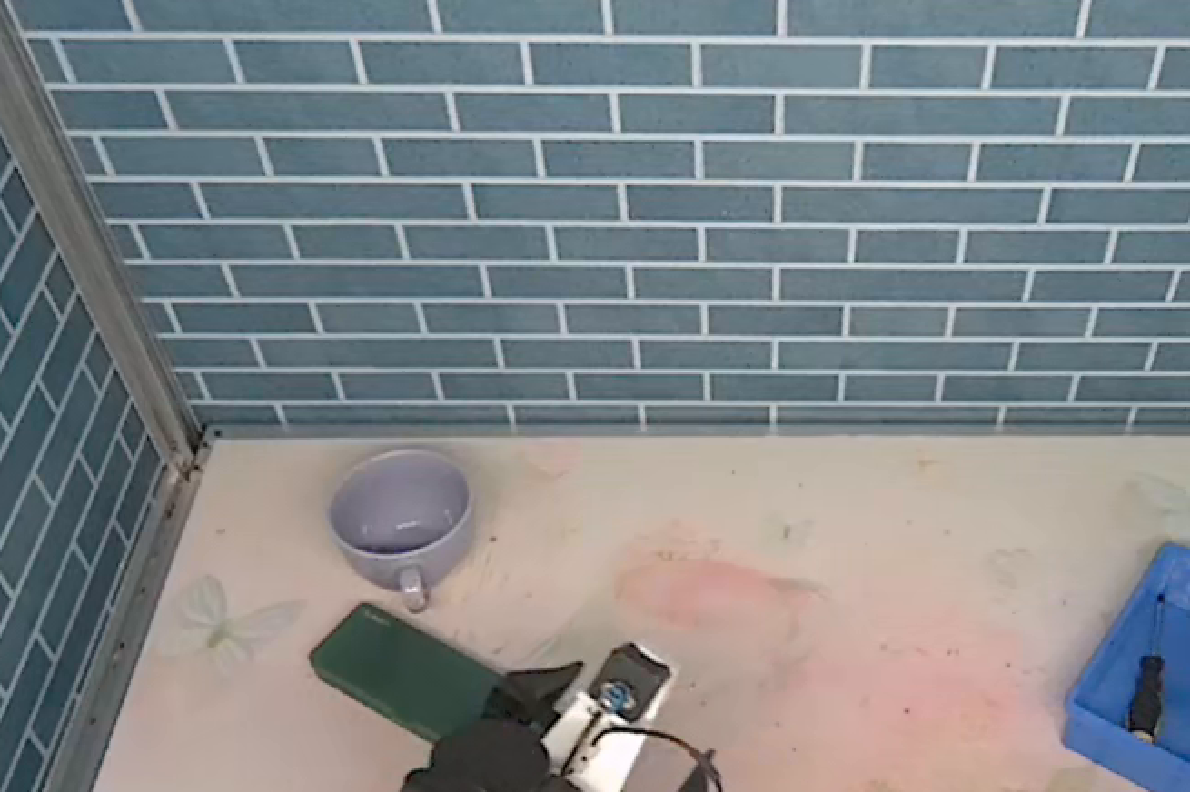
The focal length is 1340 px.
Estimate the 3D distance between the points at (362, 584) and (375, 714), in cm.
11.7
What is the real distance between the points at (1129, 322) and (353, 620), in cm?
70.5
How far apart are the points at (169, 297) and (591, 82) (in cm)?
44.0
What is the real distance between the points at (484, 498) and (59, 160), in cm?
41.7
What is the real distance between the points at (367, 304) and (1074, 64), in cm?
61.3
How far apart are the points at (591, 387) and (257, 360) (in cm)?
30.1
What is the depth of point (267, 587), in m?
1.114
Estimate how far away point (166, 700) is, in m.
1.059
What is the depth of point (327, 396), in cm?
124.1
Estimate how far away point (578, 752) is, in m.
0.680
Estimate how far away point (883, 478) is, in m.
1.215
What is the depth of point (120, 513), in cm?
118.5
